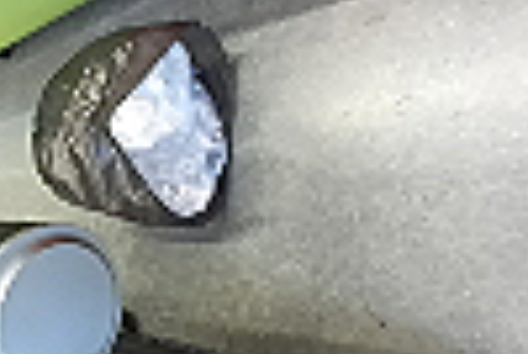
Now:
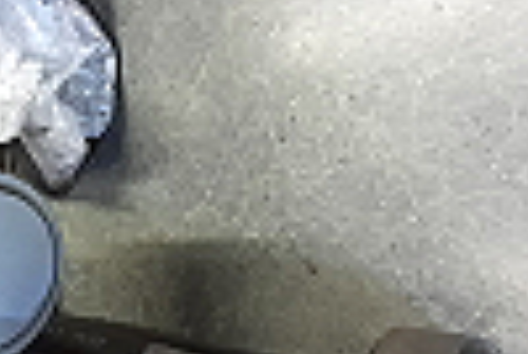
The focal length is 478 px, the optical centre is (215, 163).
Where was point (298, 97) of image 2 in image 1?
[380, 192]
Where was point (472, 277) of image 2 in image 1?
[511, 342]
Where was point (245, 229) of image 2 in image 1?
[326, 287]
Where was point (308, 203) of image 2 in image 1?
[383, 272]
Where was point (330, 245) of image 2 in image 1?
[398, 307]
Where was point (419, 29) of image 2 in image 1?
[480, 156]
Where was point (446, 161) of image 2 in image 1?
[495, 254]
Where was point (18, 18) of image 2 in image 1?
[169, 106]
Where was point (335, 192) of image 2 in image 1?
[405, 267]
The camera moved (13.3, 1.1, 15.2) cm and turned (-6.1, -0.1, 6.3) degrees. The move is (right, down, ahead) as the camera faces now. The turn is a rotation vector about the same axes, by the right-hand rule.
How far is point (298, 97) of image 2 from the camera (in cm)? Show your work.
Same point in image 1: (380, 192)
Lens distortion: small
Without the rotation = (380, 192) rotated by (6.1, 0.1, -6.3) degrees = (381, 123)
Disparity in x = 381 - 298 = 83 px
Pixels from centre = 381 - 215 = 166 px
Depth = (focal length * move right - pixels from centre * move ahead) / disparity = (478 * 13.3 - 166 * 15.2) / 83 = (6357.4 - 2523.2) / 83 = 3834.2 / 83 = 46.2 cm
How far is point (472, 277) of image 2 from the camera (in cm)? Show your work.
Same point in image 1: (511, 342)
Lens distortion: small
Without the rotation = (511, 342) rotated by (6.1, 0.1, -6.3) degrees = (518, 254)
Disparity in x = 518 - 472 = 46 px
Pixels from centre = 518 - 215 = 303 px
Depth = (focal length * move right - pixels from centre * move ahead) / disparity = (478 * 13.3 - 303 * 15.2) / 46 = (6357.4 - 4605.6) / 46 = 1751.8 / 46 = 38.1 cm
